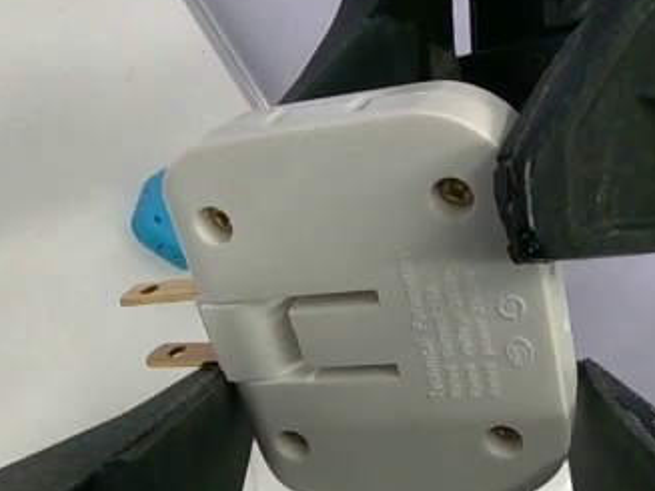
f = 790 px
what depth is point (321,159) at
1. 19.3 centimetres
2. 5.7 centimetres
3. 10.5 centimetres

3

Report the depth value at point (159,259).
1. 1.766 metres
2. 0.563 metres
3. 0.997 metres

2

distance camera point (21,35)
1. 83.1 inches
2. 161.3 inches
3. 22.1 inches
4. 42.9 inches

3

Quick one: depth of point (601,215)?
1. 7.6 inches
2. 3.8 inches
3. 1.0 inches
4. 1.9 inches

2

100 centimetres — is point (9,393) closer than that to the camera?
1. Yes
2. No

1

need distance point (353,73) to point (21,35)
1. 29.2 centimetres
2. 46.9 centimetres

2

